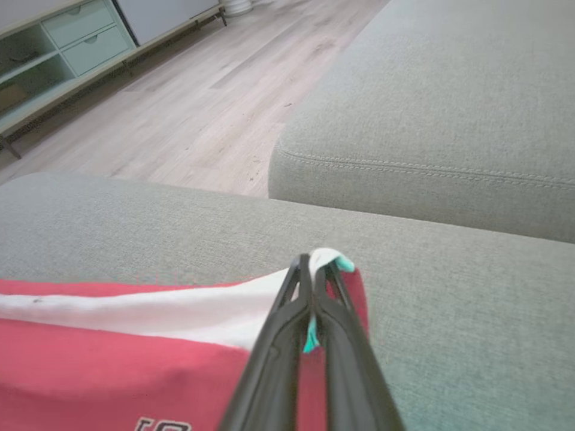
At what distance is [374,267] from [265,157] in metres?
0.89

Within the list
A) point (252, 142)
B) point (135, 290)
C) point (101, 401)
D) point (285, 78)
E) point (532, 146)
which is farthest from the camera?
point (285, 78)

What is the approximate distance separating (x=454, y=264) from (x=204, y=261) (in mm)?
173

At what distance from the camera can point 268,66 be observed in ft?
5.47

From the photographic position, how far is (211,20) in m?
2.89

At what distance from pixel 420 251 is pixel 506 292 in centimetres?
5.5

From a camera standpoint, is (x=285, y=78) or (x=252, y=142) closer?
(x=252, y=142)

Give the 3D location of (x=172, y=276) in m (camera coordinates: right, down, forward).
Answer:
(-0.083, 0.045, 0.217)

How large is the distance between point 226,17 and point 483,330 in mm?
3366

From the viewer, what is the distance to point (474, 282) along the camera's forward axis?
164 mm

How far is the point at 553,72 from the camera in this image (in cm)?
31.7

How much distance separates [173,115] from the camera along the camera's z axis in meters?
1.50

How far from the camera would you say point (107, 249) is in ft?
0.86

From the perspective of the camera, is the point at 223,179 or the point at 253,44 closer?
the point at 223,179

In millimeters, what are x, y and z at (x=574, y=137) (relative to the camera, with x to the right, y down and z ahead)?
(268, -75, 255)

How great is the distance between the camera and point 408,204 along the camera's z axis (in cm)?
31.4

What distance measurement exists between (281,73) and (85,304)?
1568 millimetres

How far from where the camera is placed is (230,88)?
1579 mm

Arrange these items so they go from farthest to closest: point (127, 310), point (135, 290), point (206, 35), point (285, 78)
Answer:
point (206, 35) → point (285, 78) → point (135, 290) → point (127, 310)

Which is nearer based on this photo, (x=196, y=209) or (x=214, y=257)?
(x=214, y=257)

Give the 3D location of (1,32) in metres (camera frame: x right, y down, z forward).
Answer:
(-1.377, -0.882, 1.494)

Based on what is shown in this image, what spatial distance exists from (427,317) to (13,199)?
503mm

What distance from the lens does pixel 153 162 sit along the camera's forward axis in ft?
4.00
